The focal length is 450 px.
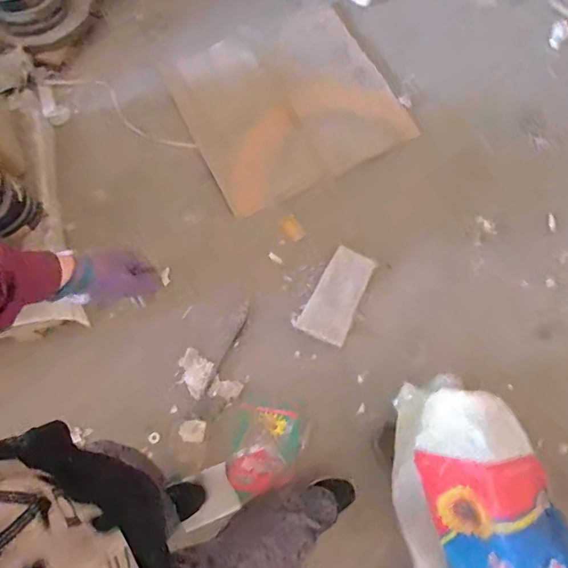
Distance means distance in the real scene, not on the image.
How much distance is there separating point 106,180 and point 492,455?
1434 millimetres

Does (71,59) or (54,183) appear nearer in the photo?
(54,183)

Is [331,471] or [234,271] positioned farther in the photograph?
[234,271]

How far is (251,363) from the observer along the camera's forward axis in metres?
1.36

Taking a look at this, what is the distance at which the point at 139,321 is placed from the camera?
4.681 feet

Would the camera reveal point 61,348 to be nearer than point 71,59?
Yes

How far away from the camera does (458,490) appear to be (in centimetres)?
95.3

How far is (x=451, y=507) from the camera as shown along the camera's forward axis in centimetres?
97.1

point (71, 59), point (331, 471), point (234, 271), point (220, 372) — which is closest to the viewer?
point (331, 471)

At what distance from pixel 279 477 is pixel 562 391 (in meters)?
0.84

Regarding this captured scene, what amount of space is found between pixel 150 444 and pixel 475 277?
114.0 centimetres

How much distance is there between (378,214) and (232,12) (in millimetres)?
1126

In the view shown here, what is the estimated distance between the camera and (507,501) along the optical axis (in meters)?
0.90

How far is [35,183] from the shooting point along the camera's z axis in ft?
5.05

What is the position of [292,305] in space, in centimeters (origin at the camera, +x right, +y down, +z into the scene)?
(2.6, 6.8, 140.2)

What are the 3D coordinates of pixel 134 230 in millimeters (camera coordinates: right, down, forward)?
(-510, -182, 1547)

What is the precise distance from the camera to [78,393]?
1.36 metres

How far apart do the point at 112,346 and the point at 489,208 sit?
132.8cm

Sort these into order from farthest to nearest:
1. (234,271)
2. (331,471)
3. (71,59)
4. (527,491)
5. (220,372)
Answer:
(71,59) → (234,271) → (220,372) → (331,471) → (527,491)

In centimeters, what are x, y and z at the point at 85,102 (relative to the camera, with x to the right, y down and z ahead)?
(-72.1, -65.8, 164.5)

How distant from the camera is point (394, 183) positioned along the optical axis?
5.300ft

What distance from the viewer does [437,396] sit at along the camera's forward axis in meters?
1.01

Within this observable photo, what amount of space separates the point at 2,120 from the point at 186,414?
3.588 ft
